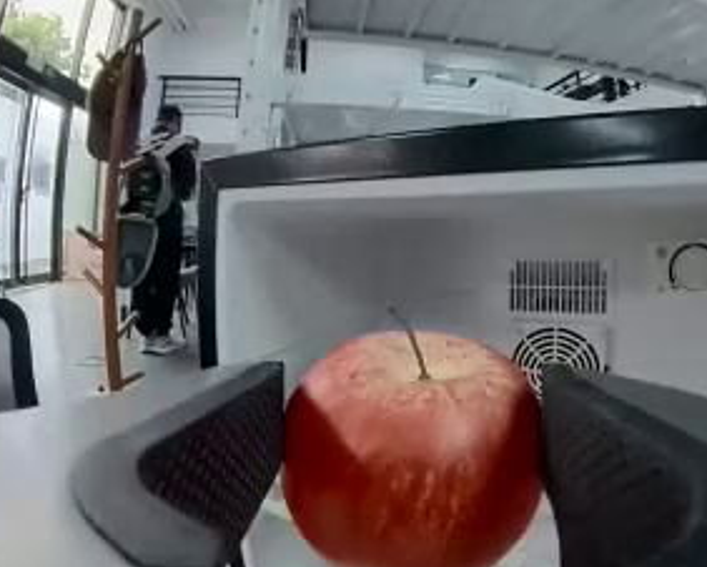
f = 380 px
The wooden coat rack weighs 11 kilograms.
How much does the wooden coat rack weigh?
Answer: The wooden coat rack weighs 11 kilograms.
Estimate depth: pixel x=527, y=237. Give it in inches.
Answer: 12.6 inches
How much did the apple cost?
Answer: I can't tell the apple's price from the photo.
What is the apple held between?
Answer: The two dark gripper fingers
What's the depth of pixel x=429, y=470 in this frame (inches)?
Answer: 3.3 inches
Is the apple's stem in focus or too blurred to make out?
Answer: Clear enough to make out
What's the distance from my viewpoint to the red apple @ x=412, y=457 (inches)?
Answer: 3.4 inches
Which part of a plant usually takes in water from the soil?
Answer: The roots usually take in water from the soil.
